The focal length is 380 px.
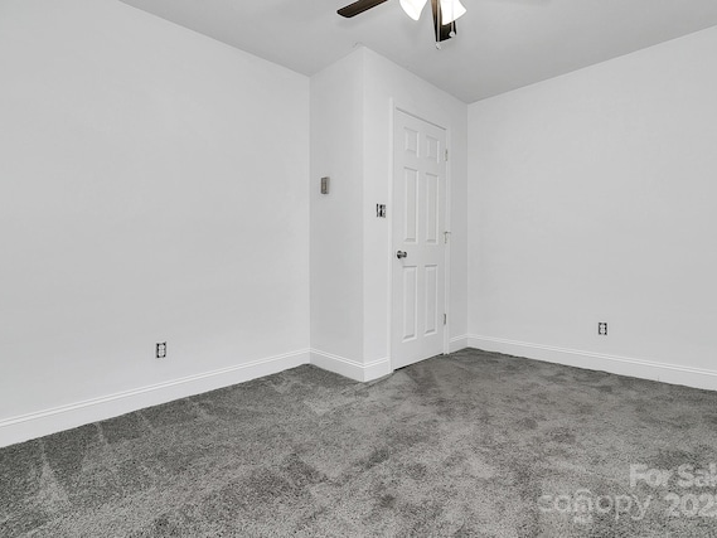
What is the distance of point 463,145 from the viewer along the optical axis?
399 centimetres

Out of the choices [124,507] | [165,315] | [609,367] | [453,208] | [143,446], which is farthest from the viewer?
[453,208]

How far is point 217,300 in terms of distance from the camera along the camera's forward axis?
2818 mm

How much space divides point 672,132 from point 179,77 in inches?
143

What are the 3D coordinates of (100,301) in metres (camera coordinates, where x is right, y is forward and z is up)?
(-1.57, 2.29, -0.20)

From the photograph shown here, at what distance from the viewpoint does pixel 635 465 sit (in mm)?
1763

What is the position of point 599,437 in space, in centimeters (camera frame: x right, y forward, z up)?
(129, 204, -91)

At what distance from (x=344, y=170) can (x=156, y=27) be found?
157 centimetres

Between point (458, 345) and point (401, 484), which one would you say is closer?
point (401, 484)

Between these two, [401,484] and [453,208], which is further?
[453,208]

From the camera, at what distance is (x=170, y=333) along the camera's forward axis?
2.59 m

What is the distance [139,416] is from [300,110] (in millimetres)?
2657

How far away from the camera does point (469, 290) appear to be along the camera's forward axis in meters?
4.08

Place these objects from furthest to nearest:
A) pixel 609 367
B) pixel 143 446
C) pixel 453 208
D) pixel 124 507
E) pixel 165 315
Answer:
pixel 453 208 > pixel 609 367 > pixel 165 315 > pixel 143 446 > pixel 124 507

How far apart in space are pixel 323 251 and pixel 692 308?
2855mm

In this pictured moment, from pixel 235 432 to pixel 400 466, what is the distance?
0.96 meters

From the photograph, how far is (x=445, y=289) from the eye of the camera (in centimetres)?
378

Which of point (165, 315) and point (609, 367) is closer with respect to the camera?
point (165, 315)

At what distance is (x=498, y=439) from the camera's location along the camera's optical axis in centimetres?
202

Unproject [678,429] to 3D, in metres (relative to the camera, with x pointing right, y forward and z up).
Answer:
(1.80, 2.13, -0.90)

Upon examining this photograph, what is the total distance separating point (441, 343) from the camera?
147 inches

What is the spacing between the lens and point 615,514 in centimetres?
143

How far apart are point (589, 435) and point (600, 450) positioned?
0.56ft
